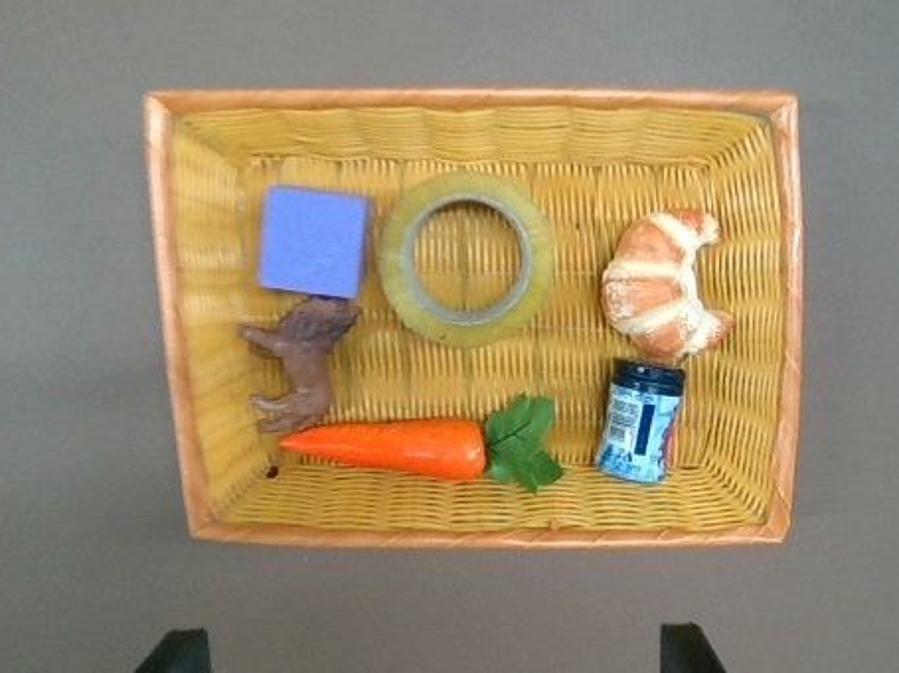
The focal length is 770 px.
**If this shot were printed on clear film and looked at from the back, would the purple cube at <315, 227> appear on the right or left of the croissant?
a) right
b) left**
a

**Is the purple cube at <315, 227> the wrong answer to 'which is more to the right in this image, the purple cube at <315, 227> or the tape?'
a) no
b) yes**
b

**Cutting the photo along a vertical line between the tape and the croissant, which half, right or left, would the tape end up in?
a) right
b) left**
b

**Trimming the image upward from its lower edge, which of the tape or the purple cube at <315, 227> is the last to be trimmed off?
a) the purple cube
b) the tape**
a

**To crop the tape out of the photo while keeping the purple cube at <315, 227>, which edge should you trim from: bottom or top?
a) bottom
b) top**
a

